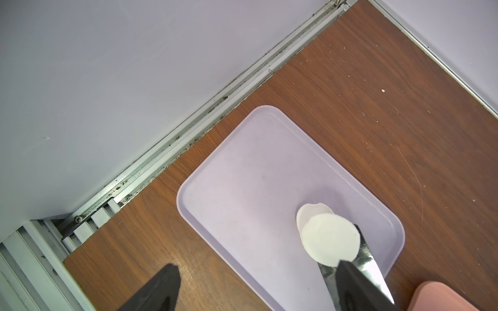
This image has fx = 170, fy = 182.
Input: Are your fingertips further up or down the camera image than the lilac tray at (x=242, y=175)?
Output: down
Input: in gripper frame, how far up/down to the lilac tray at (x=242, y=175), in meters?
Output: down 0.056 meters
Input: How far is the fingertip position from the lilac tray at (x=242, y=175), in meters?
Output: approx. 0.197 meters
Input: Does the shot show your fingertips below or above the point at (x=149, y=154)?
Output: below
